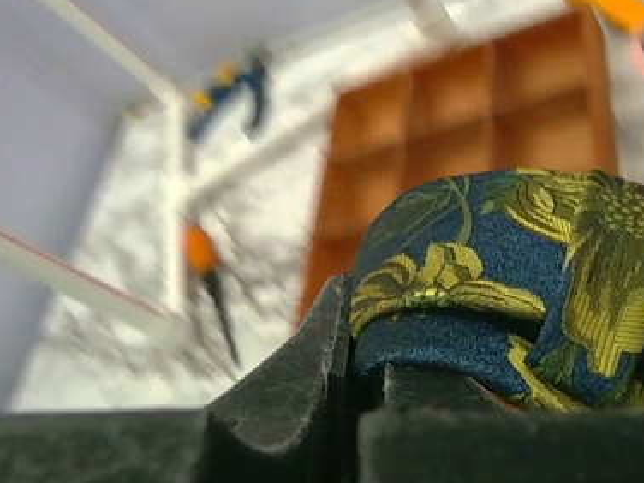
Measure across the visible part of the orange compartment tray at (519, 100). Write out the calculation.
Physical size ≈ 27.3 cm
Opposite edges: (319, 205), (607, 73)
Size in the image = √((607 - 319)² + (205 - 73)²) = 317 px
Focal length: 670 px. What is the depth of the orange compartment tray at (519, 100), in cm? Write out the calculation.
Distance = focal length · physical size / size in the image = 670 · 27.3 / 317 = 57.7 cm
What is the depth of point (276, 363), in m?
0.094
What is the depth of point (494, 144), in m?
0.542
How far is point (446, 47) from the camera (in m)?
0.686
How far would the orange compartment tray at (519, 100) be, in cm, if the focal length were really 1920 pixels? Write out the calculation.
Distance = focal length · physical size / size in the image = 1920 · 27.3 / 317 = 165.4 cm
